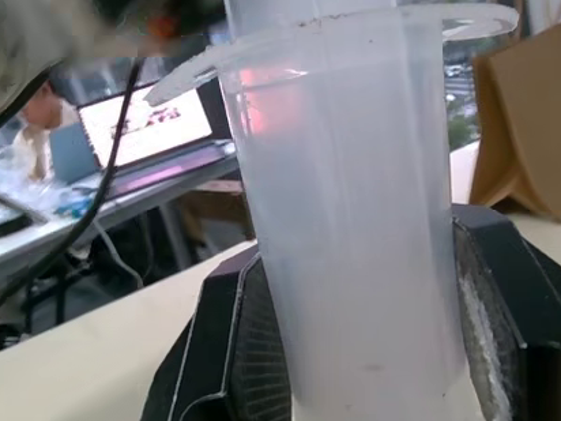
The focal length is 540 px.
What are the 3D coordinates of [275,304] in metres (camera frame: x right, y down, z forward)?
(-0.001, 0.016, 0.090)

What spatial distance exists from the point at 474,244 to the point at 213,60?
0.048 meters

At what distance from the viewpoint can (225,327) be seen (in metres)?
0.073

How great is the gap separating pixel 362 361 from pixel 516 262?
0.030 m

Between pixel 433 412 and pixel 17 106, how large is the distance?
218 millimetres

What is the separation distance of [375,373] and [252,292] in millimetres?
25

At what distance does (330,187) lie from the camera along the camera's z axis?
0.268 feet

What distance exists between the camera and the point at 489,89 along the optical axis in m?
0.456

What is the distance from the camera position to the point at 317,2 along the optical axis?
0.270 feet

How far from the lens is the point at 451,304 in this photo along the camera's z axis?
8.6 cm

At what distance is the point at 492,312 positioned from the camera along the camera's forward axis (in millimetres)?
69

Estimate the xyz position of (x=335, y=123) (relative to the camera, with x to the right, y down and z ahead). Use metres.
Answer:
(0.008, -0.013, 0.080)

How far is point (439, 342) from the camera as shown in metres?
0.087

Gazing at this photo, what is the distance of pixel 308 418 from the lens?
0.093 metres

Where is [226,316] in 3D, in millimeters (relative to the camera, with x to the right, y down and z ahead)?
(-7, 15, 75)

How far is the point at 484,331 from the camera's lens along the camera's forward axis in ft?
0.242

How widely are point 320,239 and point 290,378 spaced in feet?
0.087

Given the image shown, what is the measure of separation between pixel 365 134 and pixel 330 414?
48 millimetres
